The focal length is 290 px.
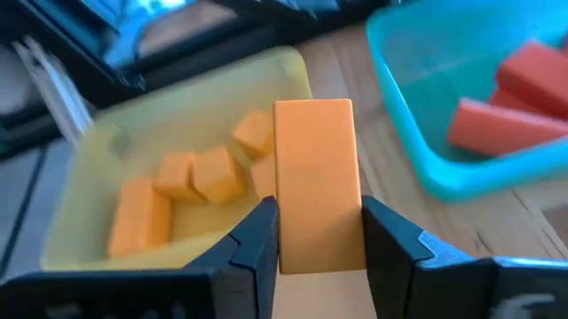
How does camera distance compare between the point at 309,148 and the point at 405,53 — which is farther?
the point at 405,53

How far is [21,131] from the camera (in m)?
0.370

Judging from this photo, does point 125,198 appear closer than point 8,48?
Yes

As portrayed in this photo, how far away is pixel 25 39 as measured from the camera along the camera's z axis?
0.249 m

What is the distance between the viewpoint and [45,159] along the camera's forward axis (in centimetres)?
183.9

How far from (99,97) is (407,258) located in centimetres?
34.3

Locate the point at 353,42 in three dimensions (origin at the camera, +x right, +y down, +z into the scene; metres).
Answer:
(0.064, -0.117, 0.286)

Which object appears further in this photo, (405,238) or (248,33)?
(248,33)

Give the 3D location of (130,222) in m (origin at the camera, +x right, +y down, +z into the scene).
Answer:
(-0.120, 0.048, 0.217)

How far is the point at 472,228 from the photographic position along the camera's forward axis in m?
0.176

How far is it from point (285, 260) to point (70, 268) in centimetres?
17.5

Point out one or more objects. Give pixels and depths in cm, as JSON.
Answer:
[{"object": "bar", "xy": [317, 181], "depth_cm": 10.0}]

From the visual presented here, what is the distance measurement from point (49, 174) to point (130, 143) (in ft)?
6.613

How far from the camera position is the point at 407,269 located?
0.064m

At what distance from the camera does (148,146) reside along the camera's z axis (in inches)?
10.04

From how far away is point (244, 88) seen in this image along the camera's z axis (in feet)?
0.718

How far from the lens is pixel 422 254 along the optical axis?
0.064m

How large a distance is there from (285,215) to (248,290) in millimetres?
38
